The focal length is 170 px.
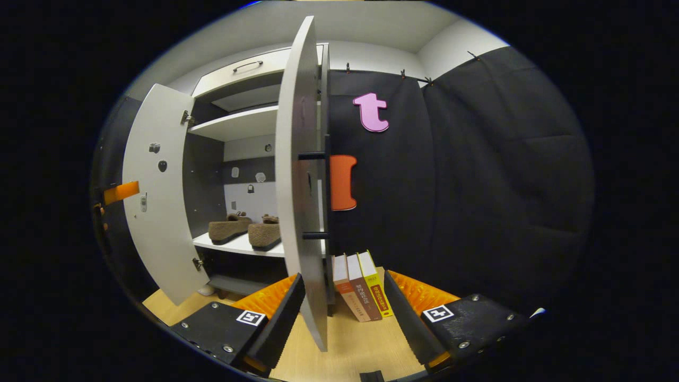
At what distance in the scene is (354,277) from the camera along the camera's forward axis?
17.09 inches

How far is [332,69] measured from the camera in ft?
2.733

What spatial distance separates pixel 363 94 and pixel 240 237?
107.7 centimetres

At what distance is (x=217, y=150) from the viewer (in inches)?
24.99

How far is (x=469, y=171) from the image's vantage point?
757 mm

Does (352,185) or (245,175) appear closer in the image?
(245,175)

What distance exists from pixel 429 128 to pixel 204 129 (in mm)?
1189

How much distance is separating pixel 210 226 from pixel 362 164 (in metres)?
0.790

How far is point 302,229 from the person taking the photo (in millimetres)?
188

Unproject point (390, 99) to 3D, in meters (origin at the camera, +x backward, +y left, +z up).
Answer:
(-0.879, -0.318, 0.686)

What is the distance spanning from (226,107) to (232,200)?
52.9 cm

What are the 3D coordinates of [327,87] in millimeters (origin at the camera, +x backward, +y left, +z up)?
(-385, 36, 340)

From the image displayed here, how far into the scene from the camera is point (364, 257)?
1.782ft

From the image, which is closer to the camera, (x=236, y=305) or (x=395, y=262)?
(x=236, y=305)

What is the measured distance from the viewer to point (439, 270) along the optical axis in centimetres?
91.2

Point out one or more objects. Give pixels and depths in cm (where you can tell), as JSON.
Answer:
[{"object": "books", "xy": [360, 286], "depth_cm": 43.0}, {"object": "dark handle", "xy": [326, 196]}]

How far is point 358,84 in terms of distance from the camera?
0.856m
